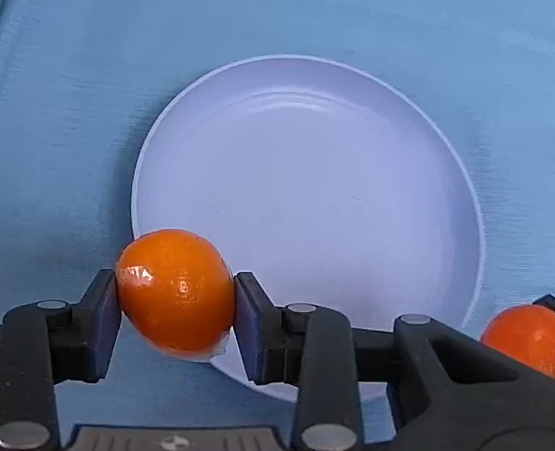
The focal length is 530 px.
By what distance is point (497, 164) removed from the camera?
0.352m

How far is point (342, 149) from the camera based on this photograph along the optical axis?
12.27 inches

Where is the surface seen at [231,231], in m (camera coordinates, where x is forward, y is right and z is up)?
(0.275, -0.024, -0.003)

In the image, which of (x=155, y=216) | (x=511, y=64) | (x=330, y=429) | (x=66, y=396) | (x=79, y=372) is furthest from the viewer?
(x=511, y=64)

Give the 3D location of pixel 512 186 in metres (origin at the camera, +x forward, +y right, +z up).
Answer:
(0.348, 0.170, 0.023)

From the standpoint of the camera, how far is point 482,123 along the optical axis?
1.193 feet

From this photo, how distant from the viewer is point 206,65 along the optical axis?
1.042 feet

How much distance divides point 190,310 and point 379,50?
0.294 metres

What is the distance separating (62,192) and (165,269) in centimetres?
15.7

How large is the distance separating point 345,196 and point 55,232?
6.38 inches

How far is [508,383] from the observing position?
0.250 feet

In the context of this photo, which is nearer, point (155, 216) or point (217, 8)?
point (155, 216)

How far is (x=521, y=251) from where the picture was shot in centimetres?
32.7

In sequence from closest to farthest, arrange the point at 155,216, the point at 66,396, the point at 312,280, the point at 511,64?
the point at 66,396, the point at 155,216, the point at 312,280, the point at 511,64

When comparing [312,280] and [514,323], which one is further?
[312,280]

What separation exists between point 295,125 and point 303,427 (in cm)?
25.5

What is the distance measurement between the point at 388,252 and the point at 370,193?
0.037 metres

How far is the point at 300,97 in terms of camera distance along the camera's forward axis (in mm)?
314

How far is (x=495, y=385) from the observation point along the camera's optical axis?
0.250 feet

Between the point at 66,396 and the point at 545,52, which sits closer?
the point at 66,396

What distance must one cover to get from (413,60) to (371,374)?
316mm

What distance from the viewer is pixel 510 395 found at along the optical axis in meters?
0.073

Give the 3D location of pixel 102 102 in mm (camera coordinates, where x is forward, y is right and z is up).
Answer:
(286, -102, 71)
